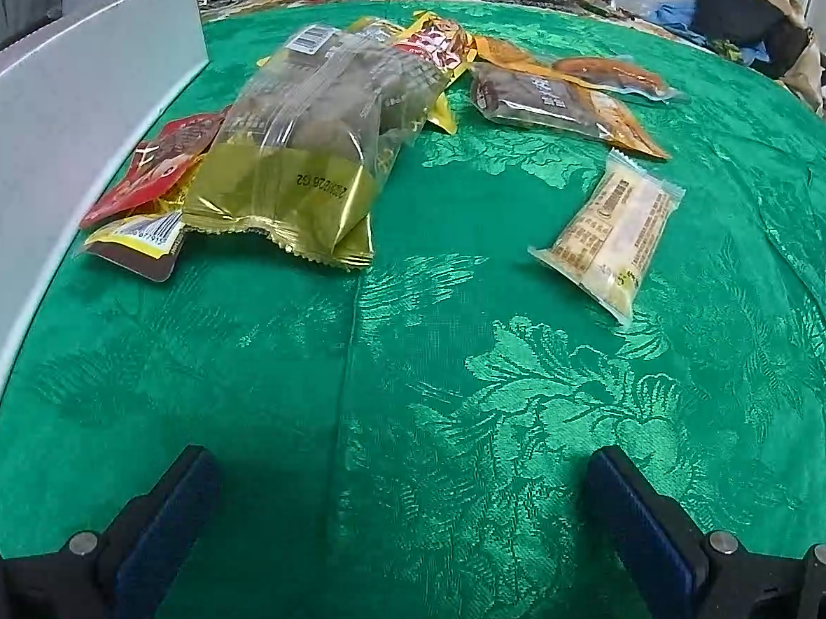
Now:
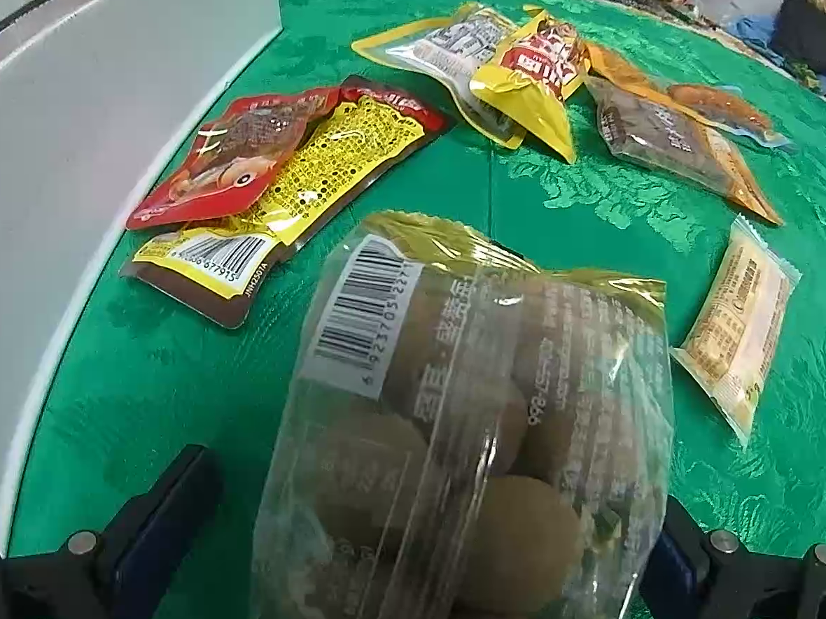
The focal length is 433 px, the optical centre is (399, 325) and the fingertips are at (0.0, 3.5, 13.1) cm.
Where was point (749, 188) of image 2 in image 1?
[634, 133]
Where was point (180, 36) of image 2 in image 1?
[116, 72]
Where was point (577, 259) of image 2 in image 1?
[448, 201]
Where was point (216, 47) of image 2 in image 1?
[149, 79]
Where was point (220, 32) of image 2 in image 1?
[151, 67]
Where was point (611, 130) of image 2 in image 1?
[486, 100]
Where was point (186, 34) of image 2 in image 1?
[121, 70]
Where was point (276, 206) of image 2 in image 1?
[193, 188]
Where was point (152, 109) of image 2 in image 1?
[95, 133]
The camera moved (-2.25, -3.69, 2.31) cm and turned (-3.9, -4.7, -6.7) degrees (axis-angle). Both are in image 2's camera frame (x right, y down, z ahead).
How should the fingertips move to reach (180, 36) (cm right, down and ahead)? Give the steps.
In image 1: (116, 72)
Lens distortion: too large to triangulate
Depth ~ 16.6 cm
Right of the camera ~ -11.4 cm
Down from the camera ~ -15.1 cm
Offset = (right, down, depth) - fingertips = (-11.4, -15.1, 16.6) - (0.0, 3.5, 13.1) = (-11.4, -18.6, 3.5) cm
If I closed now, would that point be between the fingertips? no
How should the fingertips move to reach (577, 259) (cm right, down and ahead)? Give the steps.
In image 1: (448, 201)
Lens distortion: small
Without the rotation = (448, 201) rotated by (3.9, 4.7, 6.7) degrees = (502, 175)
Shift in y = 175 - 259 = -84 px
Pixels from centre = 175 - 325 = -150 px
Depth = (focal length * move down - pixels from centre * move ahead) / shift = (433 * (-3.69) - (-150) * 2.31) / (-84) = (-1597.77 - (-346.5)) / (-84) = -1251.27 / (-84) = 14.9 cm
Right of the camera ~ 6.6 cm
Down from the camera ~ -2.5 cm
Offset = (right, down, depth) - fingertips = (6.6, -2.5, 14.9) - (0.0, 3.5, 13.1) = (6.6, -6.0, 1.8) cm
If I closed now, would that point be between the fingertips? no
